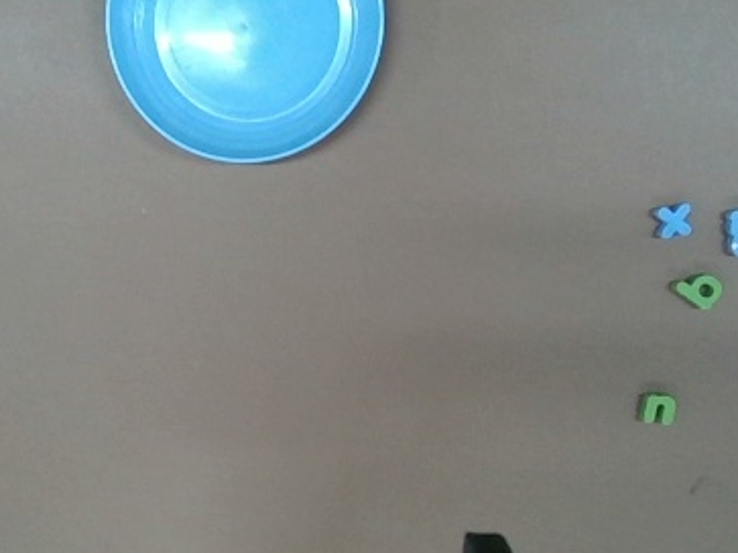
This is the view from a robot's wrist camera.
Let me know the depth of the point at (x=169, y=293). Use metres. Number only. 0.613
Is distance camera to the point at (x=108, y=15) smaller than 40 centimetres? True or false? False.
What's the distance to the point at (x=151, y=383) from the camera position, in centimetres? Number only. 62.5
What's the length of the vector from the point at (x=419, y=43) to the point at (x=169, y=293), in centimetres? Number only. 27.0
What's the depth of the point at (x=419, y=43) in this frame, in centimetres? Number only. 59.0
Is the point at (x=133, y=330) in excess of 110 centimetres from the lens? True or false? False.
